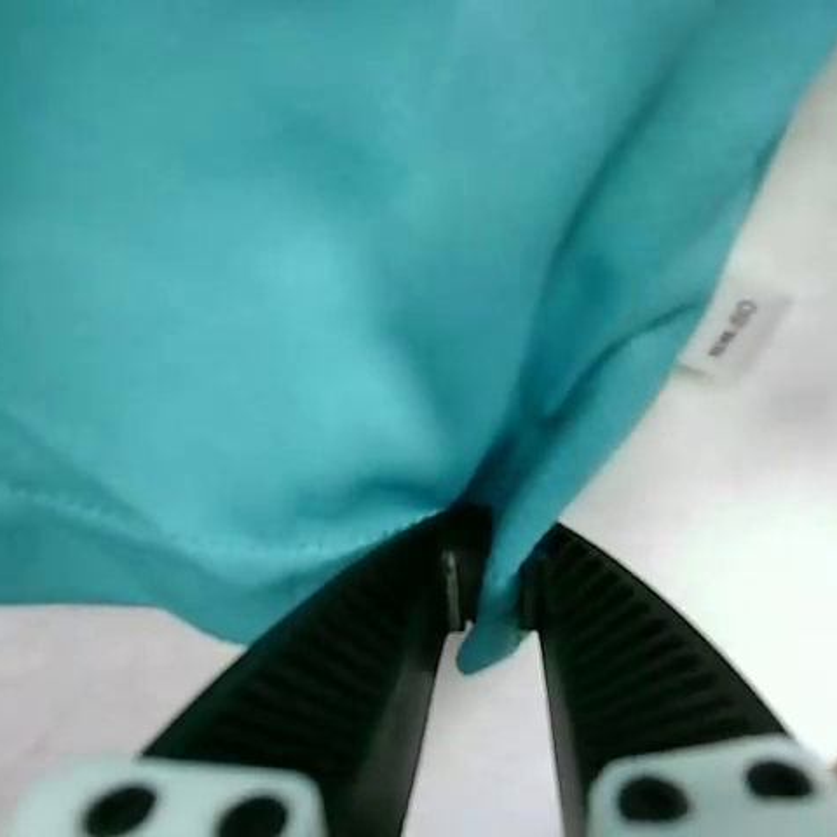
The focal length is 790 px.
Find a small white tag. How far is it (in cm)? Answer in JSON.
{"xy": [741, 318], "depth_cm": 10.0}
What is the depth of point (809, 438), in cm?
11.0
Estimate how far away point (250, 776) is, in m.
0.073
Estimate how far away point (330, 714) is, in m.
0.087
